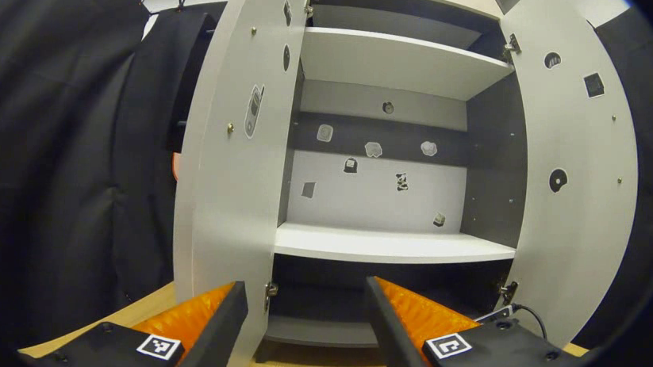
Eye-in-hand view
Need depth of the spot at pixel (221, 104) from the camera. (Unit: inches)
5.8 inches
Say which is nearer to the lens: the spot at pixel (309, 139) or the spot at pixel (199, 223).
the spot at pixel (199, 223)
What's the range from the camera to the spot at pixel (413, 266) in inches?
25.5 inches
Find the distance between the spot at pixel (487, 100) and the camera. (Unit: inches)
21.7 inches
